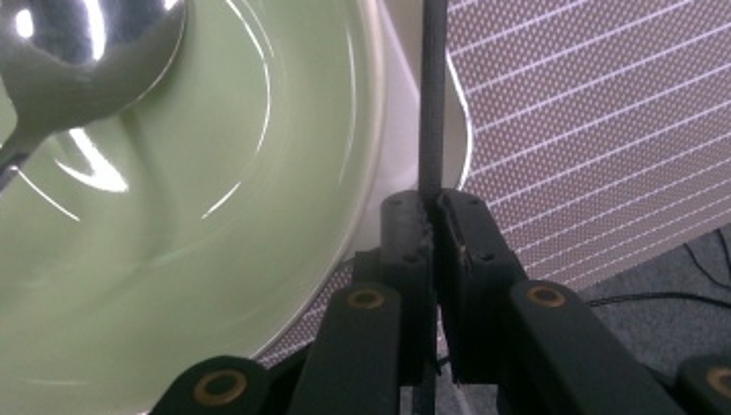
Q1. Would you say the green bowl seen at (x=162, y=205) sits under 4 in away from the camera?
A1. no

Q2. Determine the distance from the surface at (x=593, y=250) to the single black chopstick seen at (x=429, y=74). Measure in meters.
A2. It's about 0.117 m.

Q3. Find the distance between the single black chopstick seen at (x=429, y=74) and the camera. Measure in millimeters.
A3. 103 mm from the camera.

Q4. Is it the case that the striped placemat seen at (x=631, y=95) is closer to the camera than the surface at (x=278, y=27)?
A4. no

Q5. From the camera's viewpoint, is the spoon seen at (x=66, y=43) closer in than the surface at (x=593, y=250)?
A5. yes

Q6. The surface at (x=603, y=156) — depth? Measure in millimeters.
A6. It's 150 mm away.

